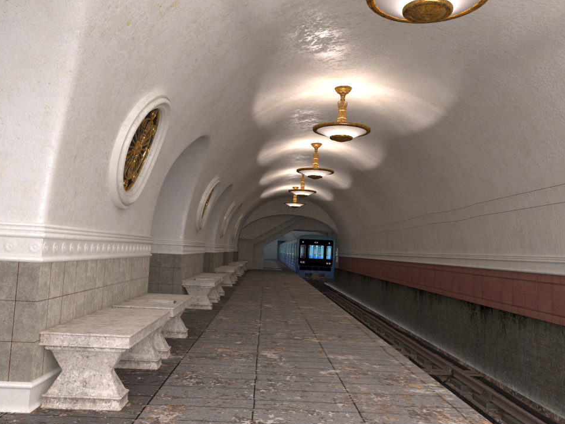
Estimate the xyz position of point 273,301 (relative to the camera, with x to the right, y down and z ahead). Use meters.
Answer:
(-0.19, 1.97, 11.53)

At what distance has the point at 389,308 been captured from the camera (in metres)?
17.3

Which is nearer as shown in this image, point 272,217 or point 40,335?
point 40,335

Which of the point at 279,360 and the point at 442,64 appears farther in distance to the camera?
the point at 442,64

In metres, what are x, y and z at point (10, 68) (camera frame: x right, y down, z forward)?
(-1.76, -0.93, 3.40)

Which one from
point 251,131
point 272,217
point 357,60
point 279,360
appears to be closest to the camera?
point 279,360

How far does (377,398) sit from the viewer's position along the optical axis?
4157 mm

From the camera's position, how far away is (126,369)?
4.71 m

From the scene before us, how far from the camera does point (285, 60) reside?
23.8 ft

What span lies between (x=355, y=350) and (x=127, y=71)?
13.1 feet

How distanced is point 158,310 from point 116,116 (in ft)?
6.02

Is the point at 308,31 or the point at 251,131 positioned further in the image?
the point at 251,131

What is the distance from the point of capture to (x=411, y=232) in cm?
1448

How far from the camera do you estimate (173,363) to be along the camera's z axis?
505cm

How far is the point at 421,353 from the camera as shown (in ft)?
36.7

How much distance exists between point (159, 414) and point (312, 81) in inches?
250

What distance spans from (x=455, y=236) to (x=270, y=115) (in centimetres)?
475

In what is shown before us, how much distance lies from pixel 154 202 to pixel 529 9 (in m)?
4.82

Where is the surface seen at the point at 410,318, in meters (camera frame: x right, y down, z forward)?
(3.62, 3.00, 14.83)

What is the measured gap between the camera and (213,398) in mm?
3948

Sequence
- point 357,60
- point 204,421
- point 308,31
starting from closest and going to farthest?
1. point 204,421
2. point 308,31
3. point 357,60

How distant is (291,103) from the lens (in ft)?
31.8

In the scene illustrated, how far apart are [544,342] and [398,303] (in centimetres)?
856
